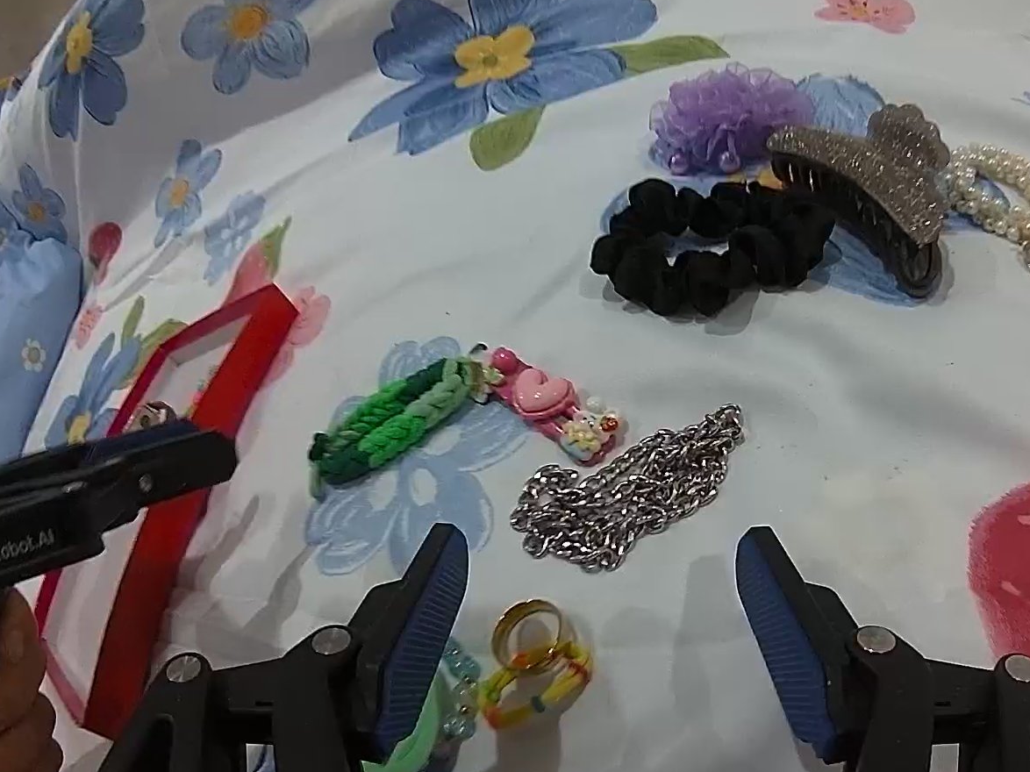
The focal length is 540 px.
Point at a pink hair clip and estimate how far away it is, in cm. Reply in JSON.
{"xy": [544, 399], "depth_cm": 18.0}
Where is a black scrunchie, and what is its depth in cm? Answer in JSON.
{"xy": [773, 233], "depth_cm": 16.6}
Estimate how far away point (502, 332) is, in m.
0.216
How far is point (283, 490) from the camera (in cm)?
21.1
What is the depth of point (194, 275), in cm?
44.4
